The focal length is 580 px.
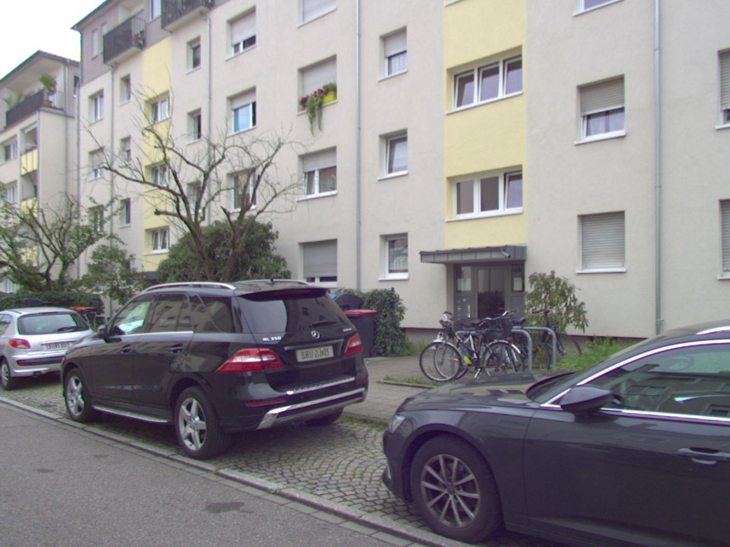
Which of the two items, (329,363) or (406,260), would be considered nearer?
(329,363)

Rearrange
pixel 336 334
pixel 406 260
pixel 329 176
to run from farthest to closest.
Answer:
1. pixel 329 176
2. pixel 406 260
3. pixel 336 334

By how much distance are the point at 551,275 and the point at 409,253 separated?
4017mm

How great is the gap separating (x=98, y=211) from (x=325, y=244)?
40.6 ft

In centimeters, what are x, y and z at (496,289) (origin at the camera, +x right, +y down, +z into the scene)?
(380, 45, 1682)

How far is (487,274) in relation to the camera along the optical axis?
16.5 meters

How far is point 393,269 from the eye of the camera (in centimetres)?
1645

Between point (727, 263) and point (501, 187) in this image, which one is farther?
point (501, 187)

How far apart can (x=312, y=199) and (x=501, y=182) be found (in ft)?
21.8

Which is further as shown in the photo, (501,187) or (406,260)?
(406,260)

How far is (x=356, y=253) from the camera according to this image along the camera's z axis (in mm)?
16745

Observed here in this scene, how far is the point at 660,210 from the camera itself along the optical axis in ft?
37.7

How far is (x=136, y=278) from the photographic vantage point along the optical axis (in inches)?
834

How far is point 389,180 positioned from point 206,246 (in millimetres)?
5447

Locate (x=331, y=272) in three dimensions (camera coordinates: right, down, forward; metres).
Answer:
(-1.01, -0.02, 17.95)

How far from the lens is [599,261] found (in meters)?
12.5

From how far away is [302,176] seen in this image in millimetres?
19044

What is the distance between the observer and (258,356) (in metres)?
5.59

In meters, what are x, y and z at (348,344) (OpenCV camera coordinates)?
(-0.19, 0.75, 6.34)

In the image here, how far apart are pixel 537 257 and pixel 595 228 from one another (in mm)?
1360

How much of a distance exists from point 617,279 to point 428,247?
487 centimetres

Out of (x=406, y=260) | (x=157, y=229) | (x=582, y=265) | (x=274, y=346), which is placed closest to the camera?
(x=274, y=346)

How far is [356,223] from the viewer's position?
16.9 metres
